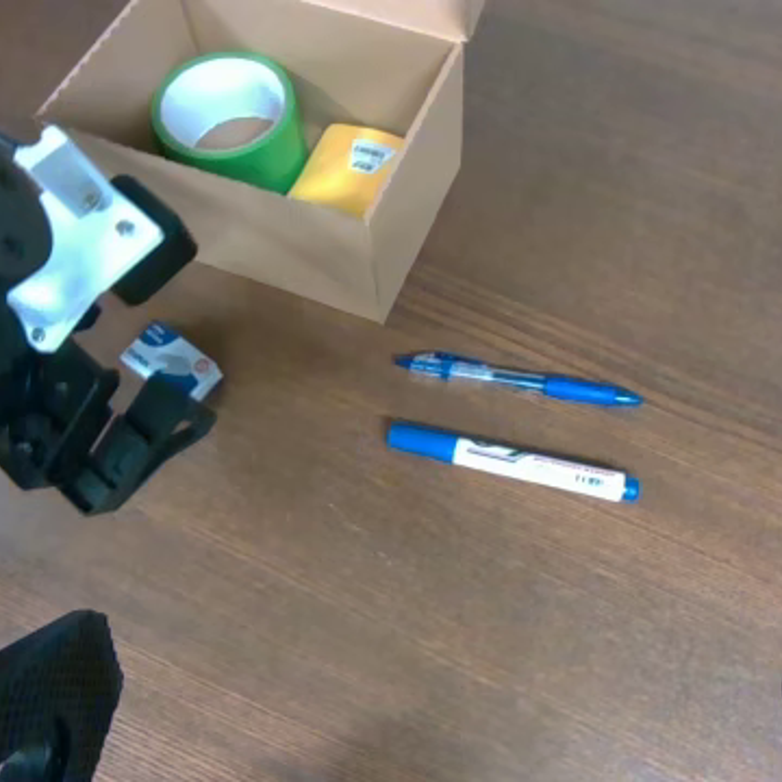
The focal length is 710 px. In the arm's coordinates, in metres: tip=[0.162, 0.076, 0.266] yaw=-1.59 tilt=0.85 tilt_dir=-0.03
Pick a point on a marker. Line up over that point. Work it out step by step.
Marker: at (424, 442)
Going straight down, the gripper lands at: (447, 690)
Error right in the picture ≈ -0.013 m
Error up in the picture ≈ 0.127 m
Picture right, in the arm's axes = (cos(yaw), sin(yaw)) = (cos(-1.59), sin(-1.59)) = (-0.019, -1.000)
Picture up, in the arm's axes = (-sin(yaw), cos(yaw)) = (1.000, -0.019)
Move = error right × picture right + error up × picture up = -0.013 × (-0.019, -1.000) + 0.127 × (1.000, -0.019) = (0.127, 0.011) m
Target = tip + move = (0.162, 0.076) + (0.127, 0.011) = (0.289, 0.087) m
Length of the move = √(0.127² + 0.011²) = 0.127 m
Lined up before the move (within 0.02 m)? 0.127 ≥ 0.02, so no
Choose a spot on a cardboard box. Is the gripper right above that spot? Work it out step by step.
Cardboard box: at (370, 53)
Going straight down, the gripper lands at: (447, 690)
Error right in the picture ≈ -0.051 m
Error up in the picture ≈ 0.356 m
Picture right, in the arm's axes = (cos(yaw), sin(yaw)) = (cos(-1.59), sin(-1.59)) = (-0.019, -1.000)
Picture up, in the arm's axes = (-sin(yaw), cos(yaw)) = (1.000, -0.019)
Move = error right × picture right + error up × picture up = -0.051 × (-0.019, -1.000) + 0.356 × (1.000, -0.019) = (0.357, 0.044) m
Target = tip + move = (0.162, 0.076) + (0.357, 0.044) = (0.519, 0.120) m
Length of the move = √(0.357² + 0.044²) = 0.360 m
Lined up (within 0.02 m)? 0.360 ≥ 0.02, so no
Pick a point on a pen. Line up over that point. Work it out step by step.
Pen: at (439, 366)
Going straight down, the gripper lands at: (447, 690)
Error right in the picture ≈ -0.006 m
Error up in the picture ≈ 0.176 m
Picture right, in the arm's axes = (cos(yaw), sin(yaw)) = (cos(-1.59), sin(-1.59)) = (-0.019, -1.000)
Picture up, in the arm's axes = (-sin(yaw), cos(yaw)) = (1.000, -0.019)
Move = error right × picture right + error up × picture up = -0.006 × (-0.019, -1.000) + 0.176 × (1.000, -0.019) = (0.176, 0.003) m
Target = tip + move = (0.162, 0.076) + (0.176, 0.003) = (0.338, 0.079) m
Length of the move = √(0.176² + 0.003²) = 0.176 m
Lined up before the move (within 0.02 m)? 0.176 ≥ 0.02, so no
